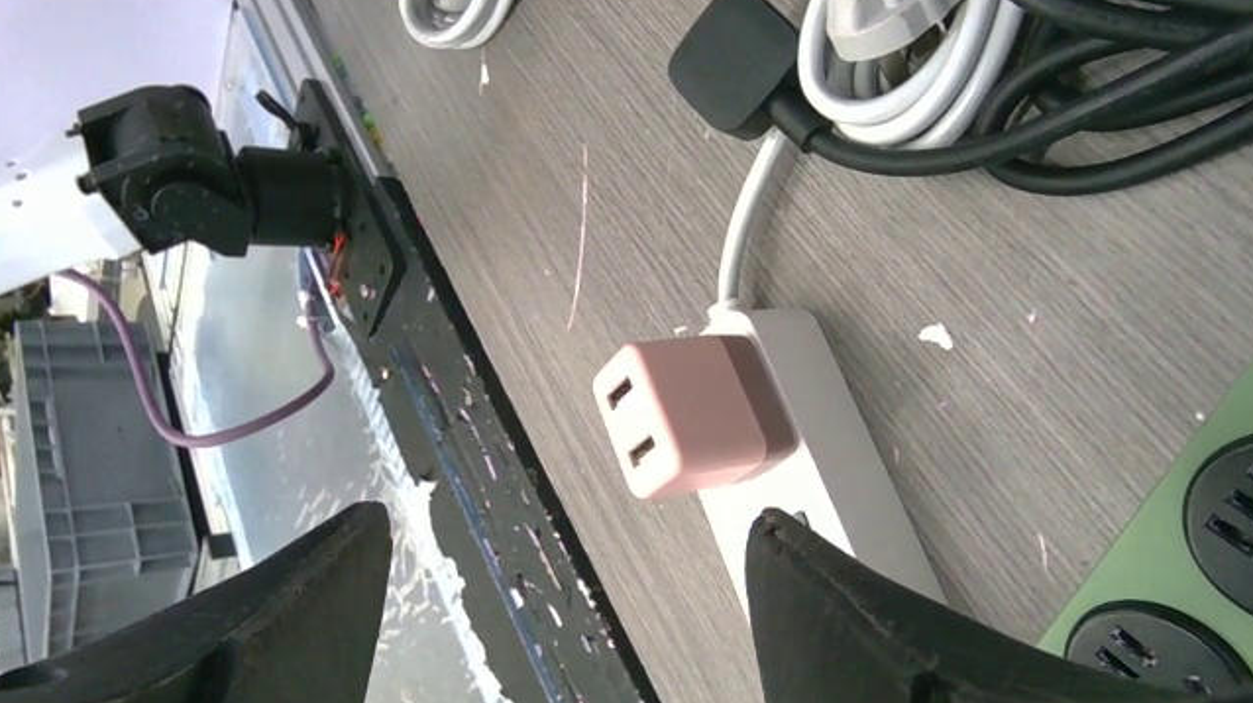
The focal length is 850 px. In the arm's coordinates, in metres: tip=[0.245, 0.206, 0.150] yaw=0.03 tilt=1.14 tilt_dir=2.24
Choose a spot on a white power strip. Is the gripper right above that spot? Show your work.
White power strip: pixel (829, 484)
Where the gripper would land: (966, 466)
Gap right in the picture ≈ -0.027 m
Gap up in the picture ≈ -0.005 m
Picture right, in the arm's axes = (cos(yaw), sin(yaw)) = (cos(0.03), sin(0.03)) = (1.000, 0.030)
Picture up, in the arm's axes = (-sin(yaw), cos(yaw)) = (-0.030, 1.000)
Move = gap right * picture right + gap up * picture up = -0.027 * (1.000, 0.030) + (-0.005) * (-0.030, 1.000) = (-0.027, -0.006) m
Goal = tip + move = (0.245, 0.206) + (-0.027, -0.006) = (0.218, 0.200) m
Distance to move = sqrt((-0.027)^2 + (-0.006)^2) = 0.028 m
Lined up (within 0.02 m)? 0.028 >= 0.02, so no
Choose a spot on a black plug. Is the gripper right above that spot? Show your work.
Black plug: pixel (737, 52)
Where the gripper would land: (966, 466)
Gap right in the picture ≈ -0.051 m
Gap up in the picture ≈ 0.119 m
Picture right, in the arm's axes = (cos(yaw), sin(yaw)) = (cos(0.03), sin(0.03)) = (1.000, 0.030)
Picture up, in the arm's axes = (-sin(yaw), cos(yaw)) = (-0.030, 1.000)
Move = gap right * picture right + gap up * picture up = -0.051 * (1.000, 0.030) + 0.119 * (-0.030, 1.000) = (-0.055, 0.117) m
Goal = tip + move = (0.245, 0.206) + (-0.055, 0.117) = (0.190, 0.323) m
Distance to move = sqrt((-0.055)^2 + 0.117^2) = 0.129 m
Lined up (within 0.02 m)? 0.129 >= 0.02, so no
